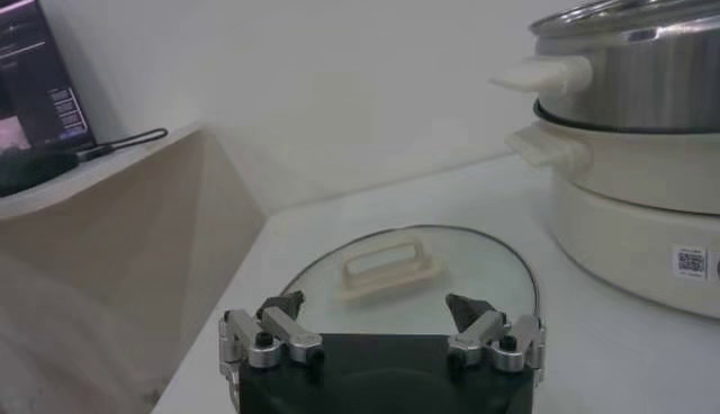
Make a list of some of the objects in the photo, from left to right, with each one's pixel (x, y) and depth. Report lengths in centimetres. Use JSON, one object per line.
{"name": "black monitor", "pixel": [41, 108], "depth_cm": 62.4}
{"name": "glass pot lid", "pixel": [388, 281], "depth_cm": 36.0}
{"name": "white electric cooker", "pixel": [628, 104], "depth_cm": 23.8}
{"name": "stainless steel steamer pot", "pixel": [644, 66], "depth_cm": 22.3}

